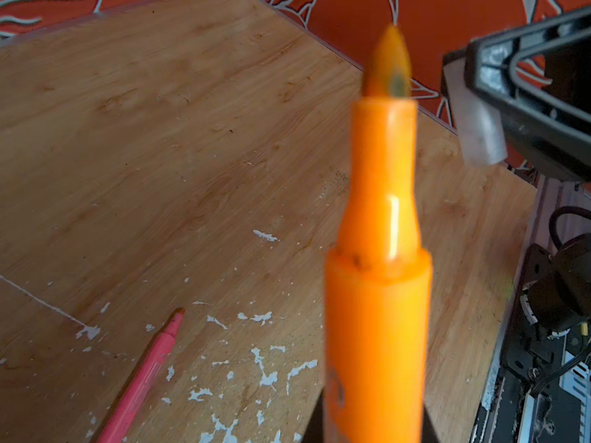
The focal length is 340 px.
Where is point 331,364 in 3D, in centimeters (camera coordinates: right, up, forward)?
(0.6, -1.9, 4.9)

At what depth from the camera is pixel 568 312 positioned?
0.343 meters

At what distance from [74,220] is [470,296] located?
452 millimetres

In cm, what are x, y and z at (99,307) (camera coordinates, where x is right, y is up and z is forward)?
(-17.2, -7.2, 35.4)

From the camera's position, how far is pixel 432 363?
1.170 ft

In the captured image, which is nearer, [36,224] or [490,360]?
[490,360]

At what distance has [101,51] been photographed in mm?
535

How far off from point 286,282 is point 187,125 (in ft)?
0.805

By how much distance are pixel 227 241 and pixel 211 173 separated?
9.4 centimetres

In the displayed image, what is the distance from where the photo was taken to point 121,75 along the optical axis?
0.515 metres

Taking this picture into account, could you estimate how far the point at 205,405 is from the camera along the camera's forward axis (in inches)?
12.62

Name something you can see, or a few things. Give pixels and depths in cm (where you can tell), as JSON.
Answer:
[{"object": "pink pen", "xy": [137, 390], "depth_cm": 31.4}, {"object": "clear pen cap", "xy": [478, 132]}, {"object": "orange pen", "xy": [375, 316]}]

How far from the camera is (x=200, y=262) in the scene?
389 millimetres

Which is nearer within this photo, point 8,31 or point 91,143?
point 91,143

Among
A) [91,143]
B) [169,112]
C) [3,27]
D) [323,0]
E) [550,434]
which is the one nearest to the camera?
[550,434]

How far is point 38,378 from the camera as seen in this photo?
0.322m

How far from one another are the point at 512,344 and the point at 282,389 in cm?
27.5

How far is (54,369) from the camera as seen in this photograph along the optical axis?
326 millimetres
